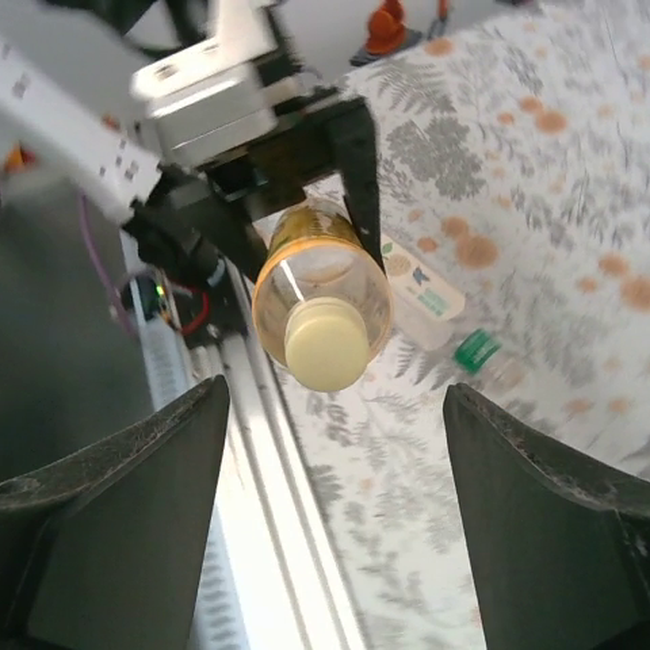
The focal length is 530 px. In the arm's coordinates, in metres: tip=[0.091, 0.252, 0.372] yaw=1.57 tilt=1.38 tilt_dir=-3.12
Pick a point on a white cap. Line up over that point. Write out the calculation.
White cap: pixel (328, 352)
Where the gripper would land: (405, 545)
Offset right in the picture ~ -0.006 m
Offset up in the picture ~ 0.025 m
Picture right, in the arm's axes = (cos(yaw), sin(yaw)) = (cos(1.57), sin(1.57)) = (0.001, 1.000)
Picture up, in the arm's axes = (-sin(yaw), cos(yaw)) = (-1.000, 0.001)
Move = offset right * picture right + offset up * picture up = -0.006 * (0.001, 1.000) + 0.025 * (-1.000, 0.001) = (-0.025, -0.006) m
Target = tip + move = (0.091, 0.252) + (-0.025, -0.006) = (0.066, 0.246) m
Distance to move = sqrt((-0.025)**2 + (-0.006)**2) = 0.026 m
Lined up before the move (within 0.02 m)? 0.026 >= 0.02, so no
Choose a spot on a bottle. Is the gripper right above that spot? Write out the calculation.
Bottle: pixel (321, 301)
Where the gripper would land: (405, 545)
Offset right in the picture ~ -0.009 m
Offset up in the picture ~ 0.045 m
Picture right, in the arm's axes = (cos(yaw), sin(yaw)) = (cos(1.57), sin(1.57)) = (0.001, 1.000)
Picture up, in the arm's axes = (-sin(yaw), cos(yaw)) = (-1.000, 0.001)
Move = offset right * picture right + offset up * picture up = -0.009 * (0.001, 1.000) + 0.045 * (-1.000, 0.001) = (-0.045, -0.009) m
Target = tip + move = (0.091, 0.252) + (-0.045, -0.009) = (0.046, 0.243) m
Distance to move = sqrt((-0.045)**2 + (-0.009)**2) = 0.046 m
Lined up (within 0.02 m)? 0.046 >= 0.02, so no
